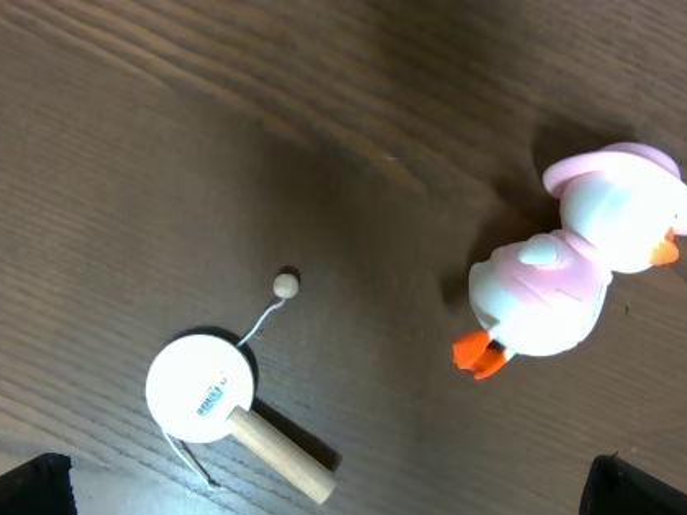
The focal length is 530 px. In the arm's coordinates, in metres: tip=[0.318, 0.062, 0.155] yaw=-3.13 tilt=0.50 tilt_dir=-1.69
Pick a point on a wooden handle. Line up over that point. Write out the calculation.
Wooden handle: pixel (263, 440)
Where the gripper would land: (293, 378)
Error right in the picture ≈ -0.014 m
Error up in the picture ≈ -0.027 m
Picture right, in the arm's axes = (cos(yaw), sin(yaw)) = (cos(-3.13), sin(-3.13)) = (-1.000, -0.012)
Picture up, in the arm's axes = (-sin(yaw), cos(yaw)) = (0.012, -1.000)
Move = error right × picture right + error up × picture up = -0.014 × (-1.000, -0.012) + (-0.027) × (0.012, -1.000) = (0.014, 0.027) m
Goal = tip + move = (0.318, 0.062) + (0.014, 0.027) = (0.332, 0.089) m
Length of the move = √(0.014² + 0.027²) = 0.030 m
Already lined up (within 0.02 m)? 0.030 ≥ 0.02, so no
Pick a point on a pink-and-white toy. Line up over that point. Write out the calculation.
Pink-and-white toy: pixel (632, 204)
Where the gripper would land: (293, 378)
Error right in the picture ≈ 0.136 m
Error up in the picture ≈ 0.078 m
Picture right, in the arm's axes = (cos(yaw), sin(yaw)) = (cos(-3.13), sin(-3.13)) = (-1.000, -0.012)
Picture up, in the arm's axes = (-sin(yaw), cos(yaw)) = (0.012, -1.000)
Move = error right × picture right + error up × picture up = 0.136 × (-1.000, -0.012) + 0.078 × (0.012, -1.000) = (-0.135, -0.080) m
Goal = tip + move = (0.318, 0.062) + (-0.135, -0.080) = (0.183, -0.018) m
Length of the move = √((-0.135)² + (-0.080)²) = 0.157 m
Already lined up (within 0.02 m)? 0.157 ≥ 0.02, so no
